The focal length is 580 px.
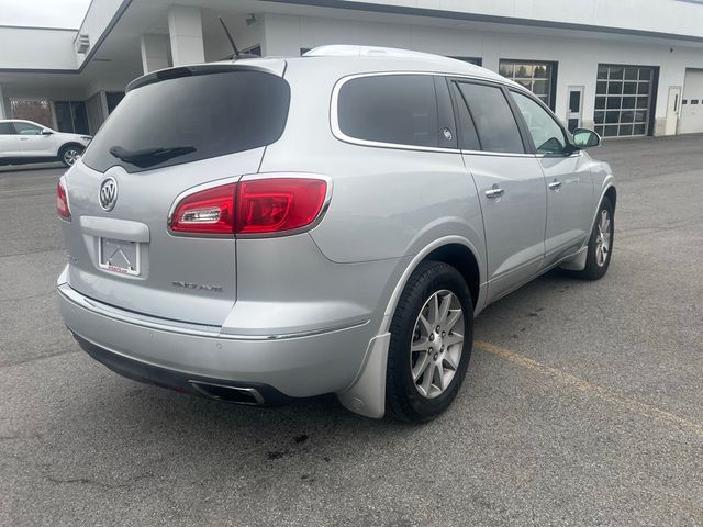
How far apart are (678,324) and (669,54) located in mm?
29164

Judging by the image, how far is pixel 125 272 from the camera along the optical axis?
8.63 feet

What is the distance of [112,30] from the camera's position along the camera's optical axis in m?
17.5

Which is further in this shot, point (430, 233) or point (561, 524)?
point (430, 233)

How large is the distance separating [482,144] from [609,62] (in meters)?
26.1

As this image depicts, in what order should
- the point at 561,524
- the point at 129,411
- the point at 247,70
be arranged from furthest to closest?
the point at 129,411 → the point at 247,70 → the point at 561,524

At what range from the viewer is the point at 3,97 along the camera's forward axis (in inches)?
1331

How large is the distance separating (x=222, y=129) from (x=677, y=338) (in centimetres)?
338

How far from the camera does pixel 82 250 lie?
2891 mm

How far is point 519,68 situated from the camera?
76.4ft

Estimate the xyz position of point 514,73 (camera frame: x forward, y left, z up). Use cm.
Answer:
(2317, -655, 765)

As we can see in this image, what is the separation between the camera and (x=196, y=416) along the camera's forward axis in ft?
10.4

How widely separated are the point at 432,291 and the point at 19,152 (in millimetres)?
21276

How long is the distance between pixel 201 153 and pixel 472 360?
2209mm

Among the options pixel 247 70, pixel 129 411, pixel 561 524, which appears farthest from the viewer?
pixel 129 411

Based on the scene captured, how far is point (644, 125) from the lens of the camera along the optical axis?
93.4 feet

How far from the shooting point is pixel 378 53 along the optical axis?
309 centimetres

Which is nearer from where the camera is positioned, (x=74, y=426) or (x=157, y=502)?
(x=157, y=502)

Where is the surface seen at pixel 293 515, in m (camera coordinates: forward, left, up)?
(2.37, 0.24, -1.04)

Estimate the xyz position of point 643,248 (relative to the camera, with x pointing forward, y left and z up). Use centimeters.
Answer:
(657, -332, 17)

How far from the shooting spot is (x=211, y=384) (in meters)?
2.34

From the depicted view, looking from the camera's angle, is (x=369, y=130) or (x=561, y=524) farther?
(x=369, y=130)

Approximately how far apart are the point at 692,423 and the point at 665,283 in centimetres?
265
